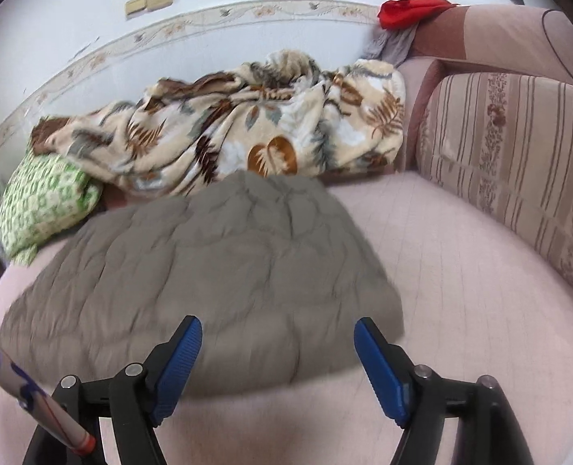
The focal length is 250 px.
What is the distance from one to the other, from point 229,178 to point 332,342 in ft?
0.95

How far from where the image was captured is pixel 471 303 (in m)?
0.25

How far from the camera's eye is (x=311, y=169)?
53.6 cm

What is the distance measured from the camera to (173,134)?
525 mm

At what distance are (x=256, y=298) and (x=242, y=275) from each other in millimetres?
25

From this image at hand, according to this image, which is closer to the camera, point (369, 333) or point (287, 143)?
point (369, 333)

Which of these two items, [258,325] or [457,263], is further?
[457,263]

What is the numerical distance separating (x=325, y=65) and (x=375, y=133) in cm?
40.1

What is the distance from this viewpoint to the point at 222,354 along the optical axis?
165 mm

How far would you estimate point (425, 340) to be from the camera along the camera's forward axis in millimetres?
222

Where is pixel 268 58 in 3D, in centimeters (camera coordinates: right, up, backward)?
(-4.8, 51.0, -59.8)

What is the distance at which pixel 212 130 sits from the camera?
52.8cm

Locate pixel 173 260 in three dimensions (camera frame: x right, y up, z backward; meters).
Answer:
(-0.110, -0.026, -0.224)

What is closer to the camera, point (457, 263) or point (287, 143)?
point (457, 263)

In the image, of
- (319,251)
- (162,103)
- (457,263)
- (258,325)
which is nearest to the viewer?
(258,325)

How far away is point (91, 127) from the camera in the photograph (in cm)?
47.6

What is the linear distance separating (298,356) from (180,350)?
4.44 inches

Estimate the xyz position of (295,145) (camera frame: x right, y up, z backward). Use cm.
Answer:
(2.1, 19.1, -52.5)

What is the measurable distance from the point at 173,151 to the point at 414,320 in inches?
22.31

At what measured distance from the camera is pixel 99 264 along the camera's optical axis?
0.753 feet

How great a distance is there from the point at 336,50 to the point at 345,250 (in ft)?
2.74

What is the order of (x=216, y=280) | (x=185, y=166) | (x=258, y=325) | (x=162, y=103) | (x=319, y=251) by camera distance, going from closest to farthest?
(x=258, y=325) < (x=216, y=280) < (x=319, y=251) < (x=185, y=166) < (x=162, y=103)

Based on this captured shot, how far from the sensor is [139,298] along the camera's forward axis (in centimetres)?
19.0
